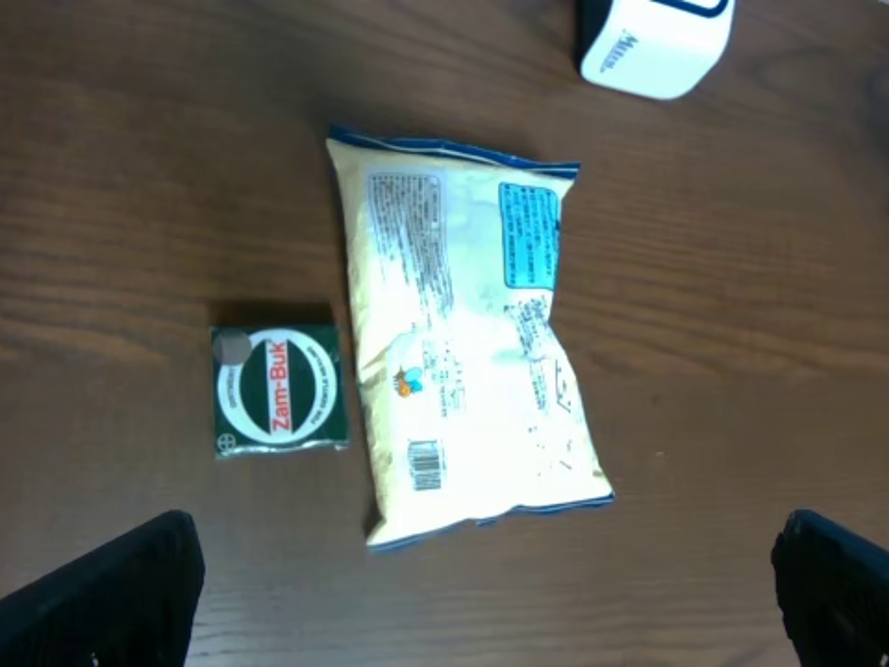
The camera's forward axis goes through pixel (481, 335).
Give three numbers, x, y, z, in mm: the position of the packet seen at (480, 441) relative to the camera, with axes x right, y down, z forward.

[-1, 54, 303]

